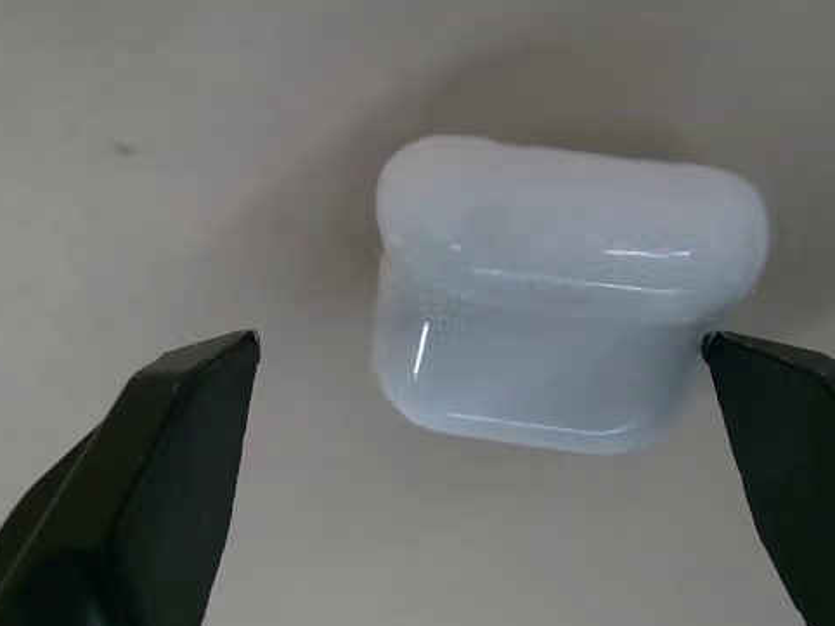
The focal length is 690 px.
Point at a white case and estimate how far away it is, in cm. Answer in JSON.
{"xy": [570, 293], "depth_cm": 8.8}
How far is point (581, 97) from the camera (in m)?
0.099
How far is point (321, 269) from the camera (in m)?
0.112
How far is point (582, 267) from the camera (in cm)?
8.5
